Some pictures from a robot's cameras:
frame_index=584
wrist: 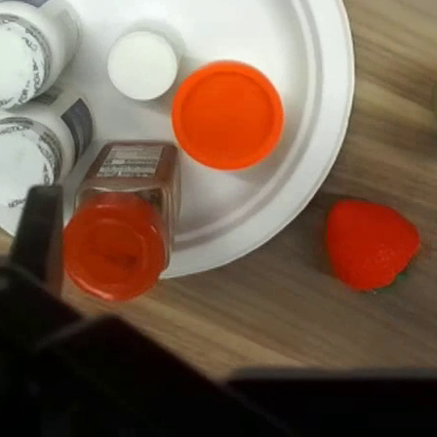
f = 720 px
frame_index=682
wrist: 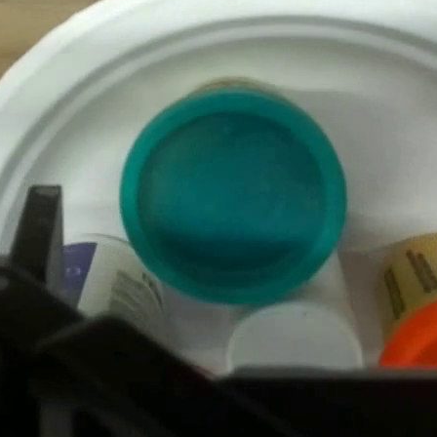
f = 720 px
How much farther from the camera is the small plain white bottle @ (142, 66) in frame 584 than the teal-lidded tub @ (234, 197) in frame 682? 16.3 centimeters.
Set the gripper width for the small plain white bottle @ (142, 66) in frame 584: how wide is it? 3.3 centimeters.
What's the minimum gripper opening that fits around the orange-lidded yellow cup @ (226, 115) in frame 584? 5.0 centimeters.
